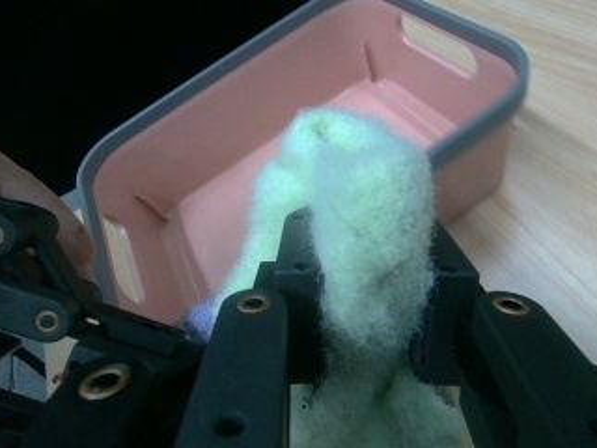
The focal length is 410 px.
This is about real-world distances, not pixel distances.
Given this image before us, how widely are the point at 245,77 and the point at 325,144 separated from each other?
0.269 metres

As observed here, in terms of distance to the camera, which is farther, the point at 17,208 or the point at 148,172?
the point at 148,172

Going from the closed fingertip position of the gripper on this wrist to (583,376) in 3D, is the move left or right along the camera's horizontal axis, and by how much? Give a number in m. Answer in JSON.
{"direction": "right", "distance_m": 0.024}

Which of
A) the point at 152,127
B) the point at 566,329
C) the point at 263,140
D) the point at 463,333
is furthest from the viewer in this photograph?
the point at 263,140

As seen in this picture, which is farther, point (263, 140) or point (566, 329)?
point (263, 140)

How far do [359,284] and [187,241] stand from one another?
29.0cm

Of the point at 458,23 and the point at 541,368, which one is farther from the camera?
the point at 458,23

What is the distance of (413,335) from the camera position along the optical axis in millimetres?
81

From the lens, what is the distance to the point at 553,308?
218mm

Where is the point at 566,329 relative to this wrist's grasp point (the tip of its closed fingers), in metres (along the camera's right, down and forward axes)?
(0.130, 0.051, 0.099)

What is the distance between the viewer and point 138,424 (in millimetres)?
52

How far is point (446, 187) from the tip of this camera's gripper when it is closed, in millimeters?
143

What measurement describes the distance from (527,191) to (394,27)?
0.524 feet

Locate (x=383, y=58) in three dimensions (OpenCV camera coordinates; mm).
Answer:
(74, -144, 349)

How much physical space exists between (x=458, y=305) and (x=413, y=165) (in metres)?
0.028

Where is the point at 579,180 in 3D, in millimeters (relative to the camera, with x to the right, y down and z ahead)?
(182, -28, 253)

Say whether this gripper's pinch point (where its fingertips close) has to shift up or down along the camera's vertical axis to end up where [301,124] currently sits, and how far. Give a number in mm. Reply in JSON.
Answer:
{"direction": "up", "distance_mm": 28}

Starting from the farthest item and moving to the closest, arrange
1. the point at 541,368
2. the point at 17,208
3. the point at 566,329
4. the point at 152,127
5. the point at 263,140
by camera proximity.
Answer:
the point at 263,140
the point at 152,127
the point at 566,329
the point at 17,208
the point at 541,368

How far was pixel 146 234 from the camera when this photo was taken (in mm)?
333

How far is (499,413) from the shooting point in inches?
2.38

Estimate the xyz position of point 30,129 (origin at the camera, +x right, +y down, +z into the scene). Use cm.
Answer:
(-37.8, -13.3, 58.9)

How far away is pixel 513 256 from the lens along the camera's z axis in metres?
0.242

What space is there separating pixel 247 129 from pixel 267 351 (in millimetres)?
319

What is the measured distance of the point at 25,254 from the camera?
9.4 centimetres

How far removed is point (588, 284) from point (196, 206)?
0.296 m

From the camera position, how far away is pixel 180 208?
1.211 ft

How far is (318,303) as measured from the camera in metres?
0.077
